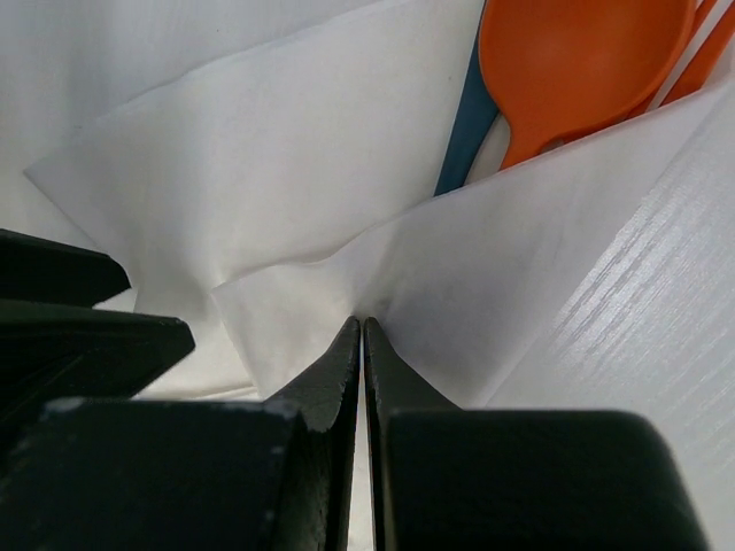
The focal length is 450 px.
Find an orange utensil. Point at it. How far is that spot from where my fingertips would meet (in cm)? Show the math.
Where the fingertips would meet: pixel (360, 329), depth ≈ 14.9 cm
Orange utensil: pixel (567, 66), depth ≈ 10.2 cm
Forward = object depth - fingertip depth = 10.2 - 14.9 = -4.7 cm
Right of the fingertips ≈ 4.8 cm
Down from the fingertips ≈ -6.6 cm
Straight-line distance = sqrt(forward^2 + right^2 + down^2) = sqrt((-4.7)^2 + 4.8^2 + (-6.6)^2) = 9.4 cm
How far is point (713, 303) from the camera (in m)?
0.12
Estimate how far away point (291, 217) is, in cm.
14.5
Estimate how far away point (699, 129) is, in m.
0.11
